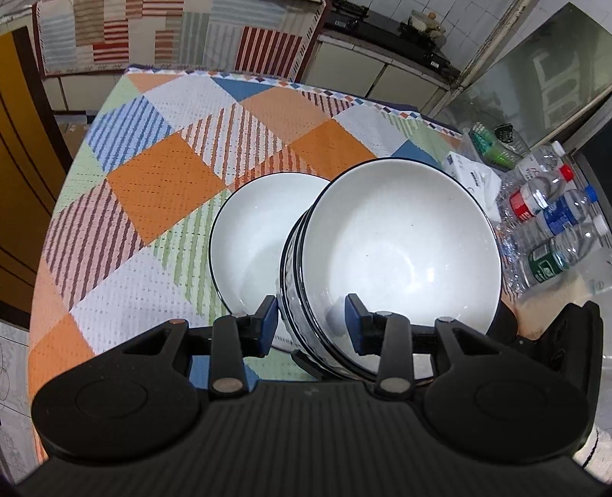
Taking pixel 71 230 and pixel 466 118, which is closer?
pixel 71 230

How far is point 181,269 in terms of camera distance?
0.289m

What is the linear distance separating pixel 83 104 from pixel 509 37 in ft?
6.762

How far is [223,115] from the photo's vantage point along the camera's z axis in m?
0.409

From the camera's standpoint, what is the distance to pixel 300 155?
41.8cm

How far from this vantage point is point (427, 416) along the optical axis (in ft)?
0.156

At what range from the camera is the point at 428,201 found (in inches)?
6.42

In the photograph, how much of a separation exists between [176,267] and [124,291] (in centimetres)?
6.7

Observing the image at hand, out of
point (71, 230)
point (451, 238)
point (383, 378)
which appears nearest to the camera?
point (383, 378)

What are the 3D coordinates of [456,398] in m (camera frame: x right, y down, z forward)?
(0.034, 0.037, 0.051)

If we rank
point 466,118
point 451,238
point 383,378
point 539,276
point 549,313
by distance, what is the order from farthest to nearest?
point 466,118 > point 539,276 > point 549,313 > point 451,238 > point 383,378

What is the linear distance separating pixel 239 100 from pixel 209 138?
0.356 ft

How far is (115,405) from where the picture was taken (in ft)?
0.147

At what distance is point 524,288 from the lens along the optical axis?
41.9 cm

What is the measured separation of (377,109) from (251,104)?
10.56 inches

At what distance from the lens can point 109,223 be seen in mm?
280

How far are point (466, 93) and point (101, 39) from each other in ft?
5.387

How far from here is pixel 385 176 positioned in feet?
0.514

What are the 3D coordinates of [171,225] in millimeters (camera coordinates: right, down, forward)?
(-161, -13, 307)

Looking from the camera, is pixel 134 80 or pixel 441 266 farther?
pixel 134 80

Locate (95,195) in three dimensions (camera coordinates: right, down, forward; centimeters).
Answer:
(-27.2, -5.2, 28.6)

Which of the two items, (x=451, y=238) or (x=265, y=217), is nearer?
(x=451, y=238)

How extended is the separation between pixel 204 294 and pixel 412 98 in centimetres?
145.5
